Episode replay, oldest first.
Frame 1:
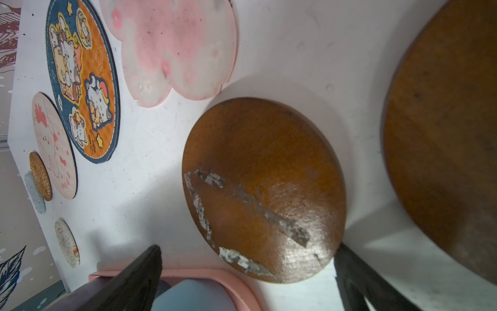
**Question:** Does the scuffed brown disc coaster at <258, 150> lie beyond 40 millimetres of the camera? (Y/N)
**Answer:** Y.

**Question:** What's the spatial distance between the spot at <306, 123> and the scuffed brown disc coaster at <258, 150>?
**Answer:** 29 millimetres.

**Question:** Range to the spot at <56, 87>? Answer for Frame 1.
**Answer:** 245 millimetres.

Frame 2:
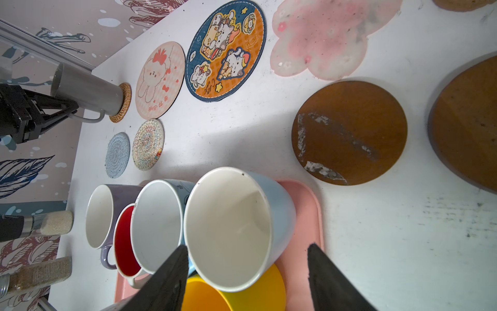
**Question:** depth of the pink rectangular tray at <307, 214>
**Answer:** 201 millimetres.

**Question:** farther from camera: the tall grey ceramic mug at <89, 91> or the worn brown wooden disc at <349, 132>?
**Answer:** The tall grey ceramic mug.

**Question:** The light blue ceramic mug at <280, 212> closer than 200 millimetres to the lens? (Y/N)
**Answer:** Y.

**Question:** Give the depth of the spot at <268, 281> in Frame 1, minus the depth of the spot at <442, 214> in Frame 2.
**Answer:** -40 millimetres.

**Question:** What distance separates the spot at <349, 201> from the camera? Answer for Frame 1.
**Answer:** 89 millimetres.

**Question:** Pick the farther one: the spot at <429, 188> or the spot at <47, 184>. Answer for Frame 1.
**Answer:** The spot at <47, 184>.

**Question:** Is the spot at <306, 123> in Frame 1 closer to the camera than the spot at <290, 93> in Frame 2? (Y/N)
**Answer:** Y.

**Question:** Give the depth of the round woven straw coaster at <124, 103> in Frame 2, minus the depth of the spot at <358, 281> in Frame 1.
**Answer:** 388 millimetres.

